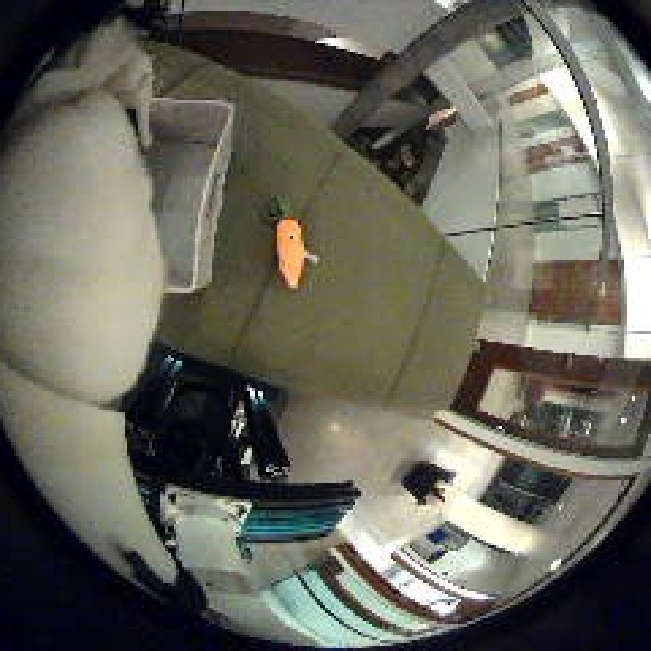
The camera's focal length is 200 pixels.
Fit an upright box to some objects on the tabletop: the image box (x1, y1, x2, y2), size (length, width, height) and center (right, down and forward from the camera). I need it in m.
1. orange carrot toy: [269, 198, 317, 290], [0.218, 0.096, 0.060], [-0.091, -0.196, 0.449] m

